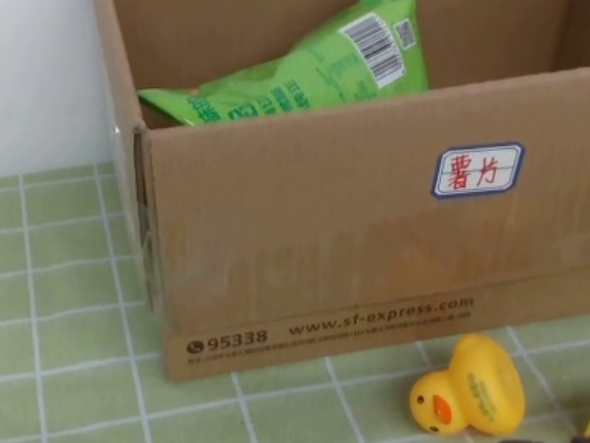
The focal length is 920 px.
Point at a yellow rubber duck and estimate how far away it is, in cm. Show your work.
Position in the image: (478, 392)
Endpoints: (416, 382), (522, 385)
Size in the image = sqrt((522 - 416)^2 + (385 - 382)^2) = 106 px
True size: about 4.8 cm
Depth = focal length * true size / size in the image = 920 * 4.8 / 106 = 41.7 cm
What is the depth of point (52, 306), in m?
0.521
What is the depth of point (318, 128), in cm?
36.7
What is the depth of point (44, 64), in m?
0.580
